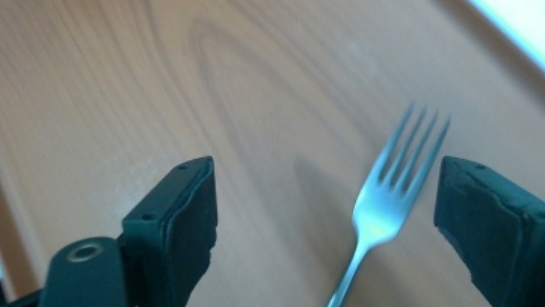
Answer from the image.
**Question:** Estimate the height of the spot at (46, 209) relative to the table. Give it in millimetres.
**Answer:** about 0 millimeters

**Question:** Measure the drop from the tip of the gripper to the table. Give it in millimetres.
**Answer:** about 50 millimeters

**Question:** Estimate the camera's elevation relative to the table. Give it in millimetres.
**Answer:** about 161 millimeters

